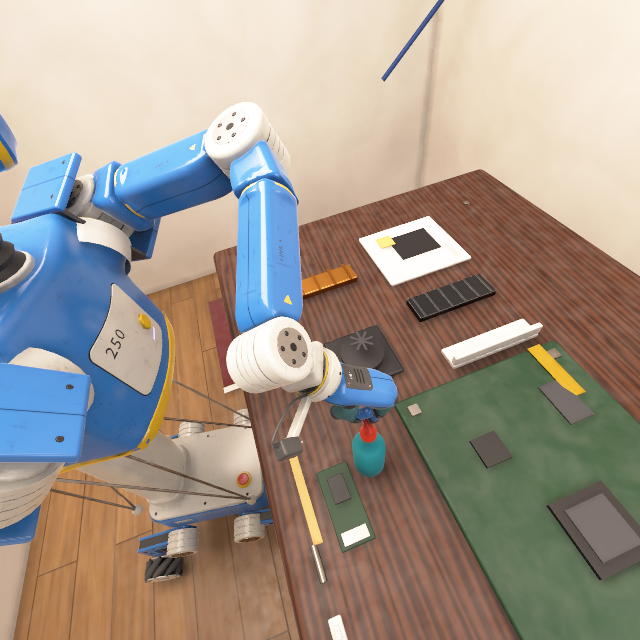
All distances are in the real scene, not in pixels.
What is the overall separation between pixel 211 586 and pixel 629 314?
146.2 cm

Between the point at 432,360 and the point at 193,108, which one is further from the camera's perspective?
the point at 193,108

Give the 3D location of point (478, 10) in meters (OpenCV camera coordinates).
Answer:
(0.638, -1.246, 1.362)

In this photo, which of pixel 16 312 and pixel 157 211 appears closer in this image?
pixel 16 312

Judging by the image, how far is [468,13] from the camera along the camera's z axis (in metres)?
1.412

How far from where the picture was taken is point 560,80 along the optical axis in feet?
3.775

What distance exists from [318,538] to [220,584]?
0.870 metres

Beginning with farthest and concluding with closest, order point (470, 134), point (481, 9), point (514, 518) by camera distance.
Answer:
point (470, 134), point (481, 9), point (514, 518)

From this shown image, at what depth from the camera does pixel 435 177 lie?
2.025 m

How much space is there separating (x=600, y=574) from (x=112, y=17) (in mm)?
2014

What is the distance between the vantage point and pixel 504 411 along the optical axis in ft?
2.104

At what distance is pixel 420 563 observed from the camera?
52.6 centimetres

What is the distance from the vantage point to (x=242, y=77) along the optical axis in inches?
58.94

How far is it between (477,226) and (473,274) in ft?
0.686

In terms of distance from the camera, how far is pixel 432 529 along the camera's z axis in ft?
1.811

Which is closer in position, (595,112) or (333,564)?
(333,564)

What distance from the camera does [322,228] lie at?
109.7cm

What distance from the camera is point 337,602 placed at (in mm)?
509

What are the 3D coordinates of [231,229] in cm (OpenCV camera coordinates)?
(-52.5, -53.7, 200.7)

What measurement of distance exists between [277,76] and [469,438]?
1.678m

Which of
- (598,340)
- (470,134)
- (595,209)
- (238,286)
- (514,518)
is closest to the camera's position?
(238,286)

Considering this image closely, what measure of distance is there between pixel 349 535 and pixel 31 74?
6.078ft

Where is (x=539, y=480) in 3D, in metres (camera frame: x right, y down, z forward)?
(0.365, 0.267, 0.563)
